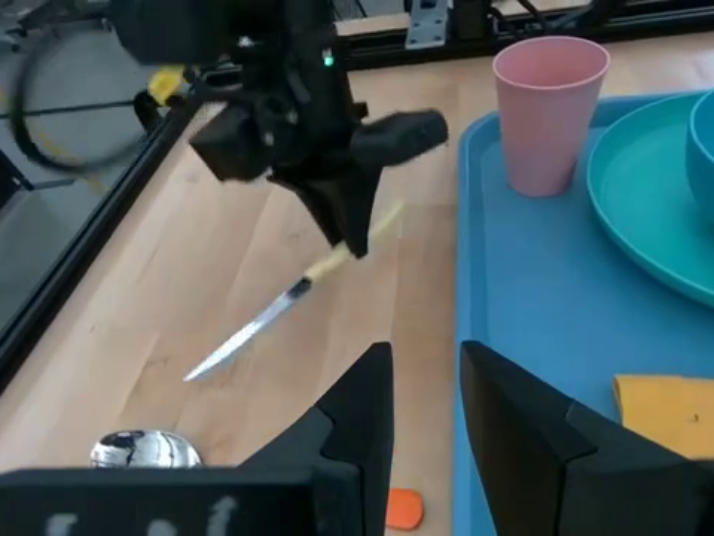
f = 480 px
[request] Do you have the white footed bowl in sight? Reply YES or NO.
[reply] NO
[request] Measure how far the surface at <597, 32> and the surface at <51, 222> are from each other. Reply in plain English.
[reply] Close to 100.3 in.
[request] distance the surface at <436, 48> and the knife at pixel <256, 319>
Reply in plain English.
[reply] Looks like 18.1 in.
